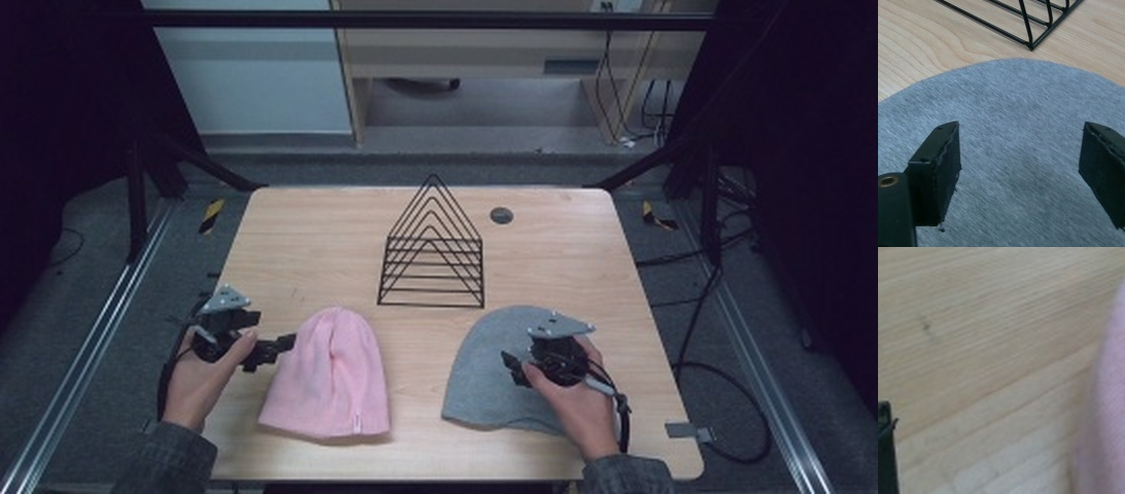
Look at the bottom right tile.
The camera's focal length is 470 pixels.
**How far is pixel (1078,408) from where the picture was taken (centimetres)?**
18.6 centimetres

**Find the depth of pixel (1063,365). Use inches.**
7.8 inches

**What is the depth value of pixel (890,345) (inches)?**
7.9 inches

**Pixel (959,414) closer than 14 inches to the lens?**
yes

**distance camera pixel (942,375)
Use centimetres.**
19.2 centimetres

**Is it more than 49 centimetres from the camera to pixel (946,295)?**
no

